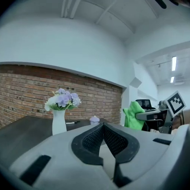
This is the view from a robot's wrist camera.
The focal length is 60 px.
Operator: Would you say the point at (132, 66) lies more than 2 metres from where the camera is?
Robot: No.
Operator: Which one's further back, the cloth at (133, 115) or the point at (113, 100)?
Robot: The point at (113, 100).
